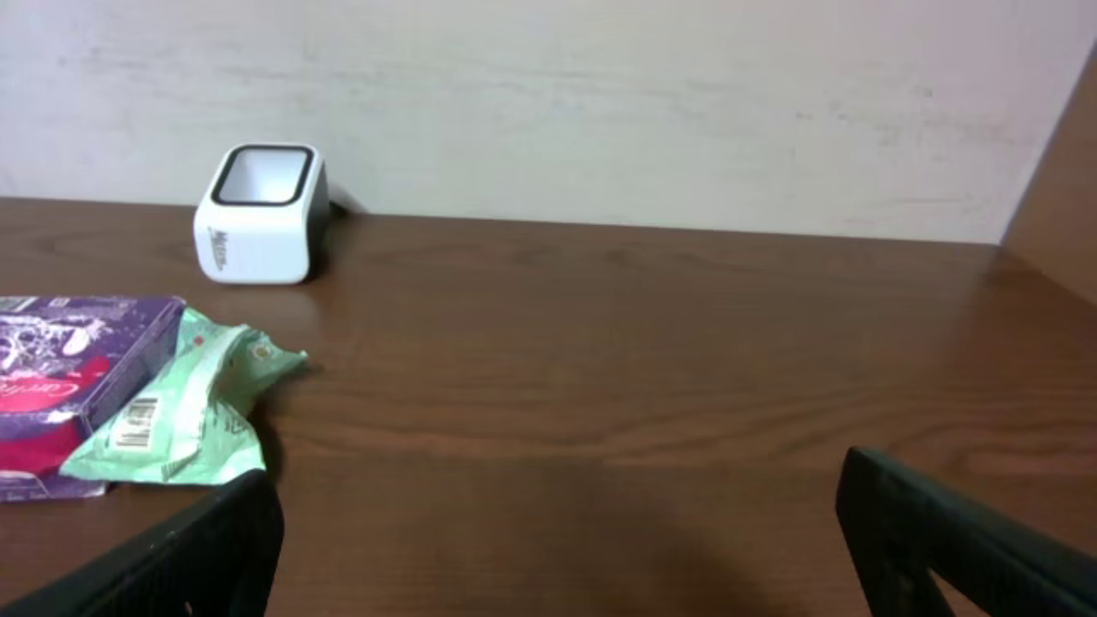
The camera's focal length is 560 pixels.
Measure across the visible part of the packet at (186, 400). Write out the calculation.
Actual size ≈ 9.5 cm
Opposite edges: (157, 483), (215, 324)
Size in pixels = √((215 - 157)² + (483 - 324)²) = 169 px
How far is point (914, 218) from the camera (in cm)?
62.0
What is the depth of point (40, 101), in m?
0.542
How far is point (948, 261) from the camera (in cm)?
58.9
